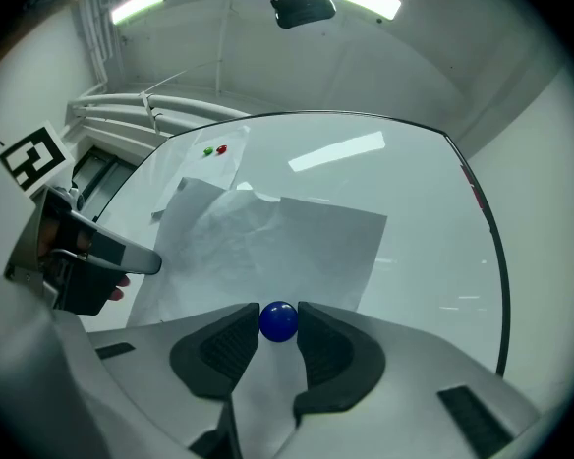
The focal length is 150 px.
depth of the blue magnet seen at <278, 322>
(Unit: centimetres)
9.9 cm or so.
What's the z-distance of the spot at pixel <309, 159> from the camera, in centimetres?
Around 24.8 cm.
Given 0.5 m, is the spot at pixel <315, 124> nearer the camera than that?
yes
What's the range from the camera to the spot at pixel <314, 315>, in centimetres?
8.5 cm, roughly.
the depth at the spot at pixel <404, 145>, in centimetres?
Depth: 24.0 cm.
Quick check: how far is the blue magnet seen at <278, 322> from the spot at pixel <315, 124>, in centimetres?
Best guess: 41.4 cm.
